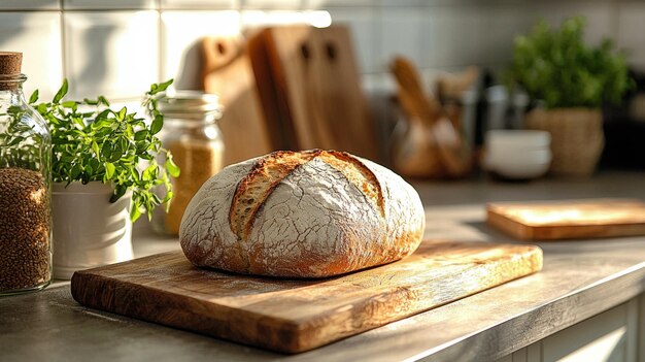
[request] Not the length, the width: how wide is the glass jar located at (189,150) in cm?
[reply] About 7 centimeters
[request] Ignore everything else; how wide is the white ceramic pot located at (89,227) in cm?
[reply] About 9 centimeters
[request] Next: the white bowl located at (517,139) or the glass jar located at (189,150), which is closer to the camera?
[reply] The glass jar
